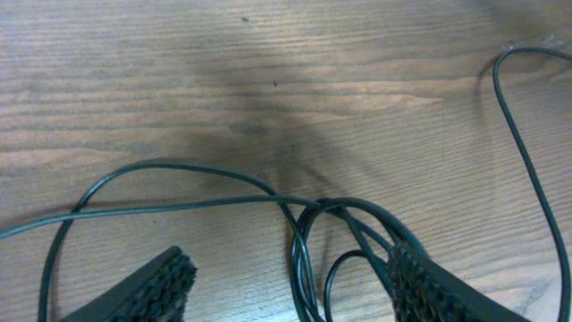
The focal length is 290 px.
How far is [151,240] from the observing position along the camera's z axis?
21.2 centimetres

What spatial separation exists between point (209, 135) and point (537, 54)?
0.372 m

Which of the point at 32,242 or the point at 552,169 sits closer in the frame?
the point at 32,242

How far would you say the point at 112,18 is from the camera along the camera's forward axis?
0.260 m

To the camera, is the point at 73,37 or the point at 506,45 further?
the point at 506,45

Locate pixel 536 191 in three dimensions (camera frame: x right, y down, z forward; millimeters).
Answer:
(235, 29, 272)

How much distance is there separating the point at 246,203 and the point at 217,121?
0.074 m

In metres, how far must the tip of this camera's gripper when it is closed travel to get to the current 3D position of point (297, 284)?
0.130

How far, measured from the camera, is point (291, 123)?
0.840ft

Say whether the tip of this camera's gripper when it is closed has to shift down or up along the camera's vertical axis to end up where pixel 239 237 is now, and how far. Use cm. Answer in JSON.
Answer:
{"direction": "down", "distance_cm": 2.4}

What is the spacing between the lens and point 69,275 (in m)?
0.198

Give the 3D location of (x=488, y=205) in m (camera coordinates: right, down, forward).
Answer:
(0.182, 0.040, 0.261)

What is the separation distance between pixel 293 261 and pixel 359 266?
5.4 cm

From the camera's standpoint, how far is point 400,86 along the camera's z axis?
0.285 meters

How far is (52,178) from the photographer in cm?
21.4

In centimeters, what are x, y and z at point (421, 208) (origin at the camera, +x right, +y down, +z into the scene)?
(11.5, 4.1, 25.1)

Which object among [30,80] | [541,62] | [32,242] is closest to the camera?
[32,242]

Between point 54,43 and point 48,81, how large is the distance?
3.7 centimetres

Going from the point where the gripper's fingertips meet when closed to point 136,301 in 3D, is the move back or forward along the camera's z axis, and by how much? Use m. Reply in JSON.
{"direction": "back", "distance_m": 0.029}

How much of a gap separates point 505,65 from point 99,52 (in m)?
0.406

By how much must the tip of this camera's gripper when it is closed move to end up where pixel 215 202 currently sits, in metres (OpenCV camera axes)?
(-0.055, -0.002, 0.129)

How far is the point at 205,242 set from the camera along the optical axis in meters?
0.217

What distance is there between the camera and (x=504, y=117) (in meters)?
0.293

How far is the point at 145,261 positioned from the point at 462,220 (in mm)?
261

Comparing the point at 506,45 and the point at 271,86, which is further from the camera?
the point at 506,45

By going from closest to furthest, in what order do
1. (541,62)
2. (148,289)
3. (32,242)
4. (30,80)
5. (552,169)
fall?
(148,289)
(32,242)
(30,80)
(552,169)
(541,62)

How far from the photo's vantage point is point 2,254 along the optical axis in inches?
7.72
